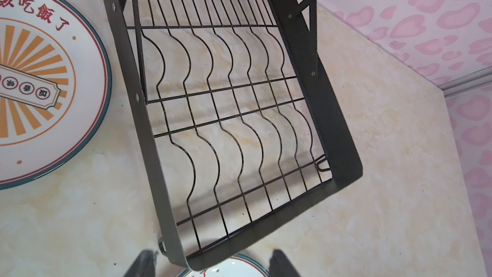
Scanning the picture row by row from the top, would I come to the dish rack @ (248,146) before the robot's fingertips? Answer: Yes.
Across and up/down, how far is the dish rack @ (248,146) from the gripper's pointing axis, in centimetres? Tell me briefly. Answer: Move 5 centimetres to the right and 10 centimetres down.
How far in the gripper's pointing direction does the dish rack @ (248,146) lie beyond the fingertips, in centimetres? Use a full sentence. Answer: The approach-axis offset between the TCP and the dish rack @ (248,146) is 23 centimetres.
